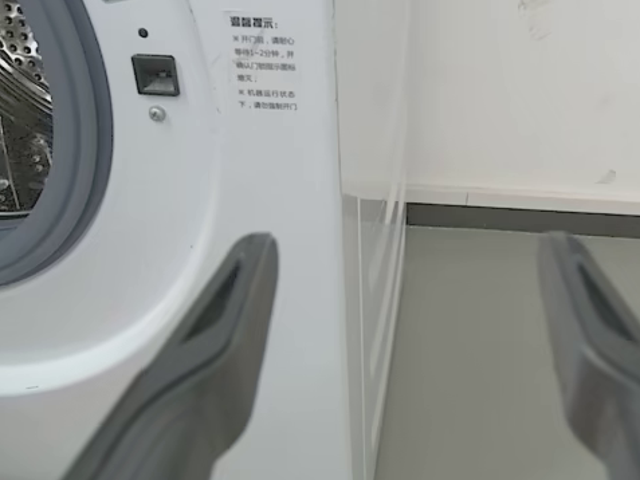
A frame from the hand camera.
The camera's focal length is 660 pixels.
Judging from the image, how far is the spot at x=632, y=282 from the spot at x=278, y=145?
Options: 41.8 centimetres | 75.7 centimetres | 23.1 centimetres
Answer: 75.7 centimetres
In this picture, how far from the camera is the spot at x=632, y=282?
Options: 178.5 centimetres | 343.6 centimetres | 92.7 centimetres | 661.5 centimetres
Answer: 92.7 centimetres
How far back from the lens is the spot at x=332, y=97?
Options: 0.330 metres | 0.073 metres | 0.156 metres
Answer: 0.330 metres
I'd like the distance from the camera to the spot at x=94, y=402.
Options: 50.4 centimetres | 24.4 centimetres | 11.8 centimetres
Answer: 50.4 centimetres
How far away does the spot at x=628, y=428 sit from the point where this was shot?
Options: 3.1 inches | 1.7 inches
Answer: 3.1 inches
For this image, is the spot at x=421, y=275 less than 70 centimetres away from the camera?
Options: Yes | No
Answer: No
